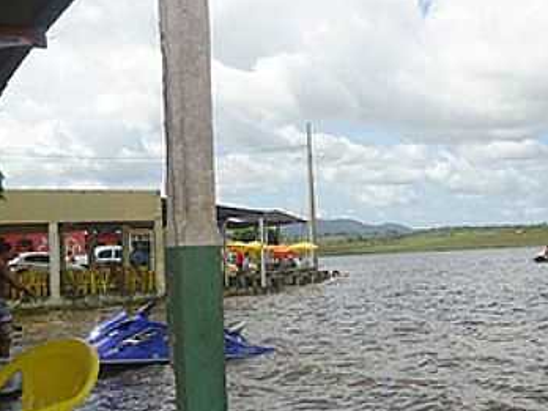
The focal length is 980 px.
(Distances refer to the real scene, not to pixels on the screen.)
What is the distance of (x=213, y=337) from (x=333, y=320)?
21.4 meters

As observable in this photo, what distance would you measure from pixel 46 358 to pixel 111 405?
7305 millimetres

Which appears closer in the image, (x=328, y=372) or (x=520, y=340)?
(x=328, y=372)

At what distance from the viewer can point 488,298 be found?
34.1 m

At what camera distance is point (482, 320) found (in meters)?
24.0

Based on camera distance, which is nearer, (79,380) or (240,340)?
(79,380)

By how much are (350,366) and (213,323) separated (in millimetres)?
12429

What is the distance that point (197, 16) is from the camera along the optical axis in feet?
8.43

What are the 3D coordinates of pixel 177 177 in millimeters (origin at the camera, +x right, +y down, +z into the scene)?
(-249, -72, 2563)

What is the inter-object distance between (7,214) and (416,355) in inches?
540

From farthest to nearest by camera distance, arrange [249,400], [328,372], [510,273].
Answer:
[510,273], [328,372], [249,400]

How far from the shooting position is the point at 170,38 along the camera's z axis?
100 inches

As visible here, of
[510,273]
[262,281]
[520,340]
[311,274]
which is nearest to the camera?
[520,340]

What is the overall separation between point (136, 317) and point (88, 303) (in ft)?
39.3

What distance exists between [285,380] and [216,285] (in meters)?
10.7

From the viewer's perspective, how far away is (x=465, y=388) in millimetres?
12333

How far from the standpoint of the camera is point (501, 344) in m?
18.0

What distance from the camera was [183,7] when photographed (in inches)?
101

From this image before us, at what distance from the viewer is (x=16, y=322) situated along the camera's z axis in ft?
71.7

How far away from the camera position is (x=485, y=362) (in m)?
15.1

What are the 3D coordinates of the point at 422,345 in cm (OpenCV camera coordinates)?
(282, 266, 1822)

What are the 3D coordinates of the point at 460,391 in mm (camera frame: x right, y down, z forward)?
(2351, 2343, 12076)

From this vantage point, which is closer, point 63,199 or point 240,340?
point 240,340
